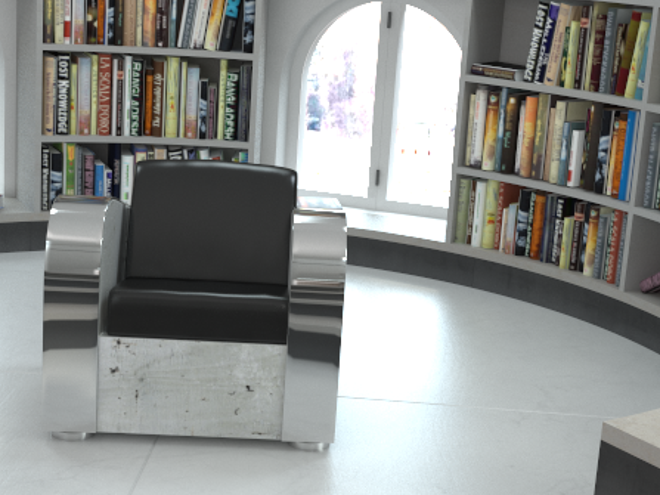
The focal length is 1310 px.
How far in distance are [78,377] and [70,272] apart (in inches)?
11.6

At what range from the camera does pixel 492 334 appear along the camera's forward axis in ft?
16.3

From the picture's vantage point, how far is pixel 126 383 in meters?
3.63

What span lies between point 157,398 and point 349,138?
25894mm

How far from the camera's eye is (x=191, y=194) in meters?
4.06

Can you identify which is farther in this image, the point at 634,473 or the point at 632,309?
the point at 632,309

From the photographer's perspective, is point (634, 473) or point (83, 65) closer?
point (634, 473)

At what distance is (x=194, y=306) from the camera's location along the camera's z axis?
361 cm

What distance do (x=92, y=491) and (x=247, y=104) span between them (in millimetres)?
2793

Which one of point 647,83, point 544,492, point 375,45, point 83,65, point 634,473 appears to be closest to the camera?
point 634,473

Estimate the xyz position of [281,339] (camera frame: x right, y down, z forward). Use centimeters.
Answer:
(-13, 25, 363)

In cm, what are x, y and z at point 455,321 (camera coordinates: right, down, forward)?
(49, 29, 511)

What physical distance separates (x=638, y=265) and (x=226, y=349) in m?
2.06

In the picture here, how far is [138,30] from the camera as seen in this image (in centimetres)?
574

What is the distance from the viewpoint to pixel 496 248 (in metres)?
5.60

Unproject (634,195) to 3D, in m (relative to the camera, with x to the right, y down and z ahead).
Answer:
(1.15, -0.20, 4.95)

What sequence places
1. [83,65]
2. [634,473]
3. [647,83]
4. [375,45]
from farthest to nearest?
[375,45] → [83,65] → [647,83] → [634,473]

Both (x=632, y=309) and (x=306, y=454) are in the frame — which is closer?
(x=306, y=454)

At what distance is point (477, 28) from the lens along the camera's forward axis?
5.51 metres

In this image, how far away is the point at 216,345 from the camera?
11.9 ft

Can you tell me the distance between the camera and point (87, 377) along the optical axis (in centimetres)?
361

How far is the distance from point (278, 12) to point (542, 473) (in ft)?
10.0

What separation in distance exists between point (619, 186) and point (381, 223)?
4.16 ft
